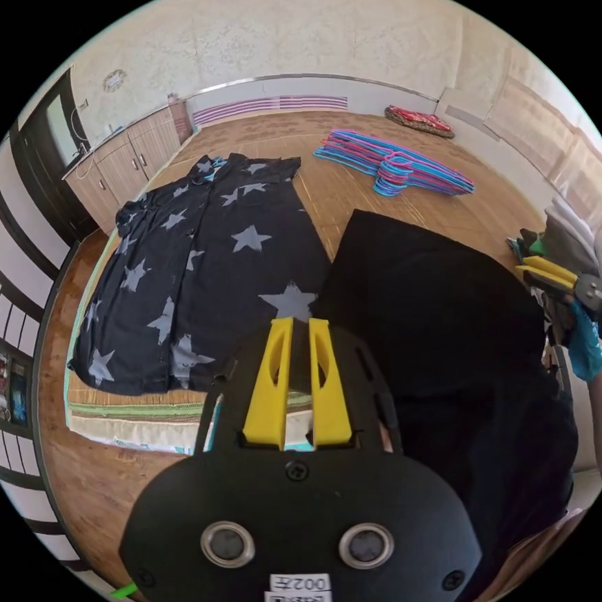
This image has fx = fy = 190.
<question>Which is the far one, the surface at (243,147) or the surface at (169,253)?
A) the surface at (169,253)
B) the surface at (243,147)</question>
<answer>B) the surface at (243,147)</answer>
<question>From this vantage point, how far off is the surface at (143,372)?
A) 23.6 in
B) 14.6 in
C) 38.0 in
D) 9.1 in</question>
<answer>D) 9.1 in</answer>
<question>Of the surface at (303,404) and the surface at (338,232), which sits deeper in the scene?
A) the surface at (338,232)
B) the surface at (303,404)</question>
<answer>A) the surface at (338,232)</answer>
